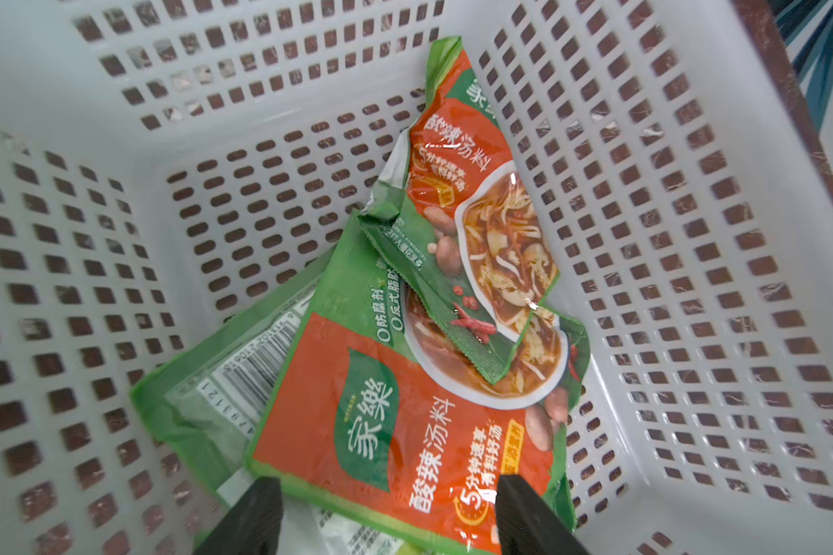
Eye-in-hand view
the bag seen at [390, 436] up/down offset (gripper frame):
Down by 3 centimetres
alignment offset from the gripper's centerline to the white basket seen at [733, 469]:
Right by 16 centimetres, down by 6 centimetres
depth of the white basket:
17 centimetres
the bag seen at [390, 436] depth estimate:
15 centimetres
